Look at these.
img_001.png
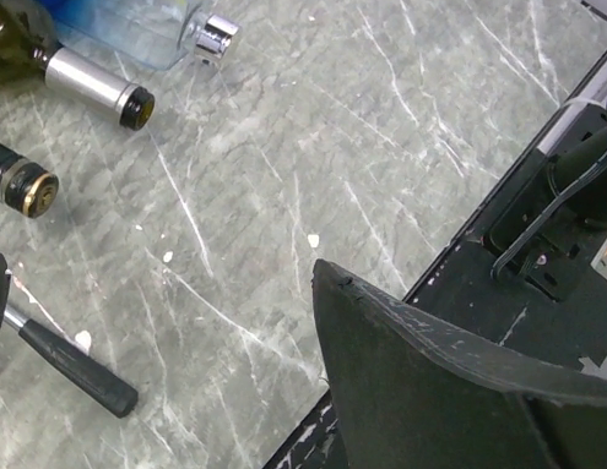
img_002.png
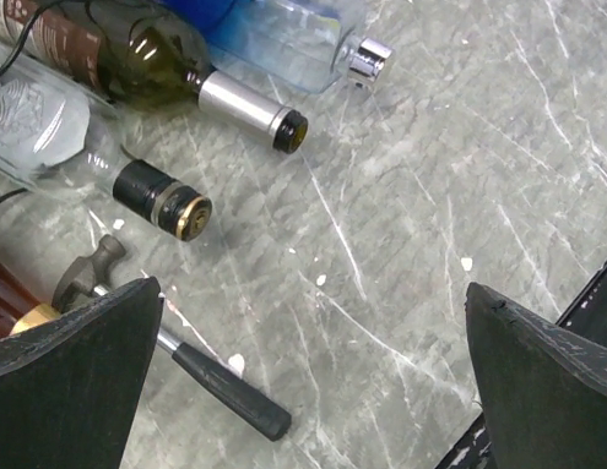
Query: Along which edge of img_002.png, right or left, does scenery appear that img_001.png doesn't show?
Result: left
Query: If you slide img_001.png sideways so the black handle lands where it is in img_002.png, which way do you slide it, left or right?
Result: right
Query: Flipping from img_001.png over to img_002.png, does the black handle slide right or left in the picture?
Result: right
